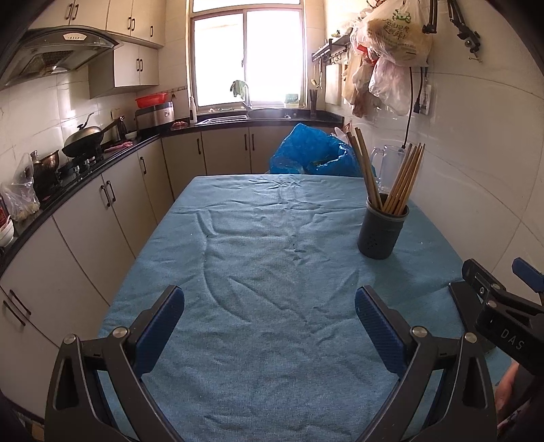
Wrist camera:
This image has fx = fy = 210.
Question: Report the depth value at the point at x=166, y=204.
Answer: roughly 162.1 centimetres

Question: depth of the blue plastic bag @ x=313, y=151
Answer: roughly 88.7 centimetres

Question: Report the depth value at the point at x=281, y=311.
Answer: roughly 27.2 centimetres

